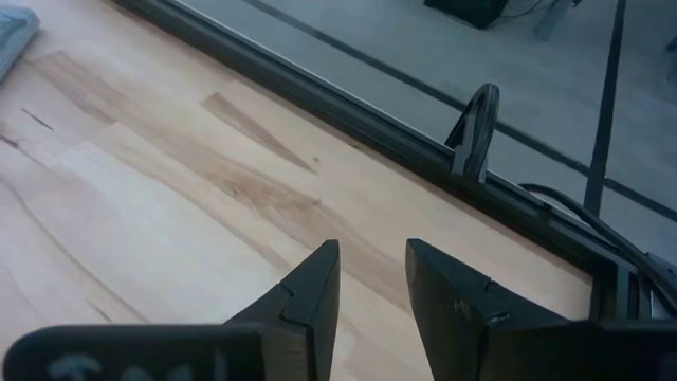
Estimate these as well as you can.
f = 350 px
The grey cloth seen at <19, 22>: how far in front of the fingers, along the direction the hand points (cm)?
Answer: 18.2 centimeters.
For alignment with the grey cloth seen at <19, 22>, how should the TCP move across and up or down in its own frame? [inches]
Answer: Left 9.7 inches / up 3.3 inches.
